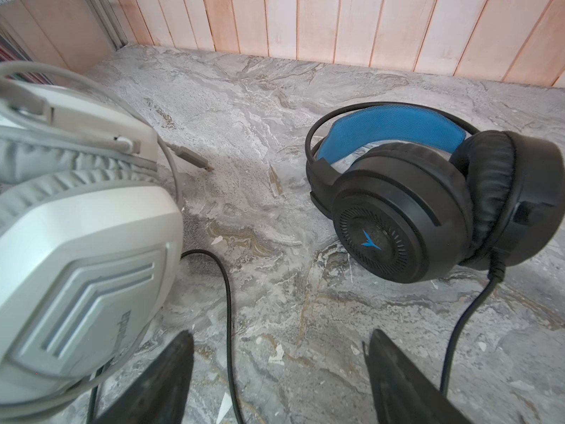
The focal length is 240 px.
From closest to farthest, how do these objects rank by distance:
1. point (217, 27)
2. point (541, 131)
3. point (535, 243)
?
point (535, 243) < point (541, 131) < point (217, 27)

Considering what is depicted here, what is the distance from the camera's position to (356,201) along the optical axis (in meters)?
0.170

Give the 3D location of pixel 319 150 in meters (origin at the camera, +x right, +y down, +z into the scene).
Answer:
(0.038, -0.059, 0.242)

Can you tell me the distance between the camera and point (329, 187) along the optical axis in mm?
204

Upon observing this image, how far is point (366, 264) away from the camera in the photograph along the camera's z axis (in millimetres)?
199

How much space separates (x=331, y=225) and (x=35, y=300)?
21.5 centimetres

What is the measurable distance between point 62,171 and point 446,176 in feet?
0.662

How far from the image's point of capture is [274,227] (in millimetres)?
252

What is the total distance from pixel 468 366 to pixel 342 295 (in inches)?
3.81

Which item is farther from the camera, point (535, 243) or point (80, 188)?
point (535, 243)

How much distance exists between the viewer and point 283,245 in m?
0.240

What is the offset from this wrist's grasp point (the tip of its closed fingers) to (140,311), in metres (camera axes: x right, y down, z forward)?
(-0.071, -0.001, 0.027)

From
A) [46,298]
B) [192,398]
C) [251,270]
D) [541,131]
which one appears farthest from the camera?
[541,131]

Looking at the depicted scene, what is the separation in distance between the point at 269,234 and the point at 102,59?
2.198ft

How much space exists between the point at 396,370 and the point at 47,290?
0.408ft

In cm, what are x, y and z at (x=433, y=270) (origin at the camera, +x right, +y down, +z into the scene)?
(9.8, 3.6, 15.6)

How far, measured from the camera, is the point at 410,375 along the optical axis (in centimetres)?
7.3

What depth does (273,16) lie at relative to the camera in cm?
44.9

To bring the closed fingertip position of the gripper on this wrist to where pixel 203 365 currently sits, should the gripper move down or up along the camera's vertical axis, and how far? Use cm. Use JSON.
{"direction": "down", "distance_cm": 6.5}

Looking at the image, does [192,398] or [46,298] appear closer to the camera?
[46,298]

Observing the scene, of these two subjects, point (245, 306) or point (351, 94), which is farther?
point (351, 94)

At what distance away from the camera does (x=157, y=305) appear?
13.4cm

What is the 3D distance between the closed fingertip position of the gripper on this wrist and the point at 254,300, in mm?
123

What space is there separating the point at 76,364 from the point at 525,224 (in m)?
0.249

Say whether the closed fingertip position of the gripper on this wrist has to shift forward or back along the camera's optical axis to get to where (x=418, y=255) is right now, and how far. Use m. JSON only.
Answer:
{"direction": "forward", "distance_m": 0.055}

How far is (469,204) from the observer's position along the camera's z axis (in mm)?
147

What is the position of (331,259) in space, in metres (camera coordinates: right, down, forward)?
(0.046, 0.042, 0.228)
